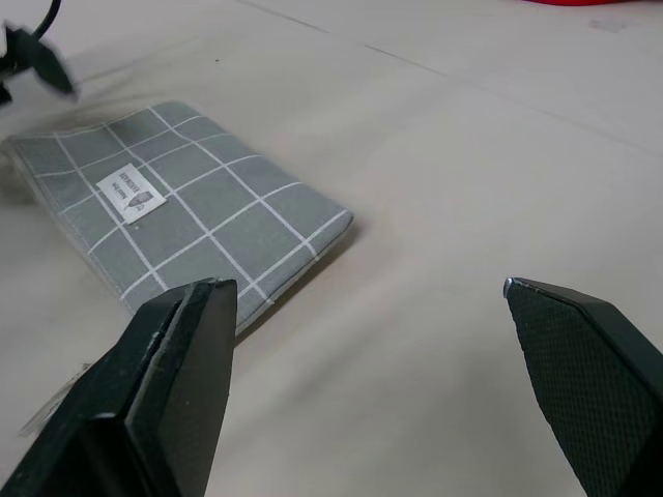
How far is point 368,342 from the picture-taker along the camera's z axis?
19.0cm

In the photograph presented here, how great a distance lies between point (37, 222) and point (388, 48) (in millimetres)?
312

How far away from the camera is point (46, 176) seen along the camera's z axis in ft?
0.856

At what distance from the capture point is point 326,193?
0.253 meters

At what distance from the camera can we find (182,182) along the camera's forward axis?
0.245m

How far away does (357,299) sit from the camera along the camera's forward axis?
0.676 ft

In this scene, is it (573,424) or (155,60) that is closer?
(573,424)

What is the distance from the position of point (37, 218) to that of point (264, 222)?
0.159 metres

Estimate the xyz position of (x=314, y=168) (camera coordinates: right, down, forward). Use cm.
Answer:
(-0.7, -5.2, 26.8)

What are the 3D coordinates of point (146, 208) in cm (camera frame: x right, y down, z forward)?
(-10.2, -2.3, 23.3)

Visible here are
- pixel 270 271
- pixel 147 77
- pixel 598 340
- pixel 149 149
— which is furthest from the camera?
pixel 147 77

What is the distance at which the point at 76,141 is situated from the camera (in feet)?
0.936

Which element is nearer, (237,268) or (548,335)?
(548,335)

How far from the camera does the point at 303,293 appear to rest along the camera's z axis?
211 millimetres

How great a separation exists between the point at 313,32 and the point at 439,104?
175mm

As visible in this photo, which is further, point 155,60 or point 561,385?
point 155,60

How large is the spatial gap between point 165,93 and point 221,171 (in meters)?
0.151

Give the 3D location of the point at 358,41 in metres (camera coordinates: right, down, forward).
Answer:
(0.032, -0.195, 0.383)

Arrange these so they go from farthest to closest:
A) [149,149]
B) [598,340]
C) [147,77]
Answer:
[147,77] > [149,149] > [598,340]

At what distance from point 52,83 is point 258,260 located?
0.625ft

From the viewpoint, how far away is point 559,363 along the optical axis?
0.260 ft

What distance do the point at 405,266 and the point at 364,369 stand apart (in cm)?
6.1

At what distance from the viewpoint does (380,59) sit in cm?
35.7
